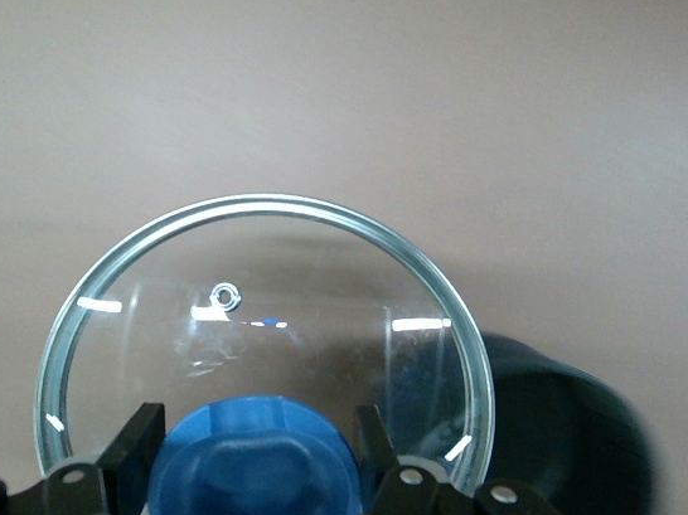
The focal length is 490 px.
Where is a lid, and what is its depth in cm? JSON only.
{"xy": [291, 270], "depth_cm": 32.0}
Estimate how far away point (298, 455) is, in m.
0.134
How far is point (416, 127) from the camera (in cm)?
35.1
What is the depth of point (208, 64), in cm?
34.6
